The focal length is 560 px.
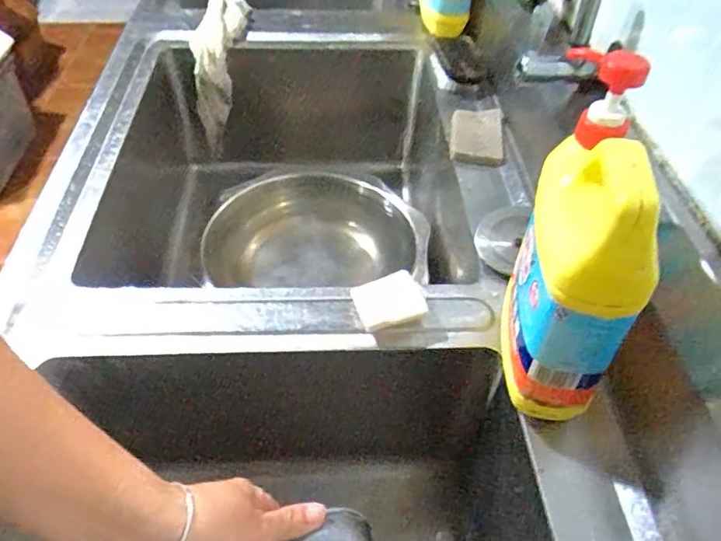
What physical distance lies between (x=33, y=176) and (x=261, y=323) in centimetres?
197.1

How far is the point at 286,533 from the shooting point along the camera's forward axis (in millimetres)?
381

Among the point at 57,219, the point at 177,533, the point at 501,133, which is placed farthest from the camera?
the point at 501,133

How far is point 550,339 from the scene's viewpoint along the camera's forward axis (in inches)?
15.38

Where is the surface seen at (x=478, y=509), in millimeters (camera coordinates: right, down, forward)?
(123, 249, 580)

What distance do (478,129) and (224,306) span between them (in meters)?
0.45

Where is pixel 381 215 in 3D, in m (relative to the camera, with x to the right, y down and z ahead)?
(0.033, -0.088, 0.897)

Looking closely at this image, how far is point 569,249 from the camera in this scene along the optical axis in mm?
410

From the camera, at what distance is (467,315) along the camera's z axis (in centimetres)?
53.7

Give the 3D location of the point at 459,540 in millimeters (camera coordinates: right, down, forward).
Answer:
(105, 285, 588)

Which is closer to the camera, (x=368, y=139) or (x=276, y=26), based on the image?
(x=276, y=26)

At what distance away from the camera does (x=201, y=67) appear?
899mm

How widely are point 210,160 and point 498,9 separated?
56.2 centimetres

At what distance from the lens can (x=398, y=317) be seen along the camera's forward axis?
1.693 ft

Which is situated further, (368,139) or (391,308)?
(368,139)

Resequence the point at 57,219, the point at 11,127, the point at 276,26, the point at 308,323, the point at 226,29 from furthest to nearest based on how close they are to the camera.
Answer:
1. the point at 11,127
2. the point at 276,26
3. the point at 226,29
4. the point at 57,219
5. the point at 308,323

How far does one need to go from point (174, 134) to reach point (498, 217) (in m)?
0.65

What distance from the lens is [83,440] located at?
305 mm

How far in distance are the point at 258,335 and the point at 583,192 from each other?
0.978ft

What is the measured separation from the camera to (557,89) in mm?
657

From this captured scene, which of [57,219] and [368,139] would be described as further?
[368,139]

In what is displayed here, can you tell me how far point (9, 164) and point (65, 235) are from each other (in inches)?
73.17

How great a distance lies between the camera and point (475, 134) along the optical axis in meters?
0.77
